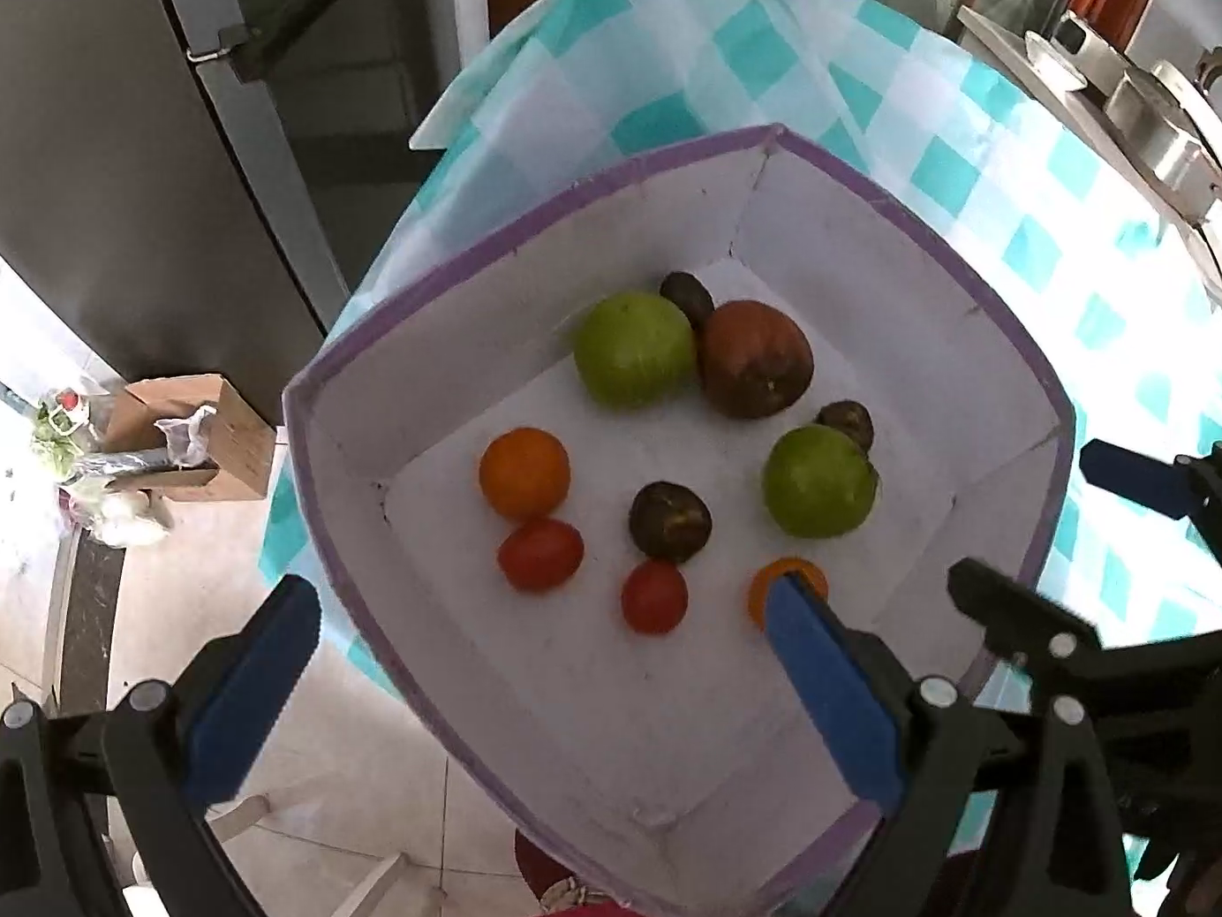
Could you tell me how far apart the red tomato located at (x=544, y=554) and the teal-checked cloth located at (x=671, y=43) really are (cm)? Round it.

28 centimetres.

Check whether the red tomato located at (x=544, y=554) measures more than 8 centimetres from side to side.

No.

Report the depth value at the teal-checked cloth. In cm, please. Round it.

24 centimetres.

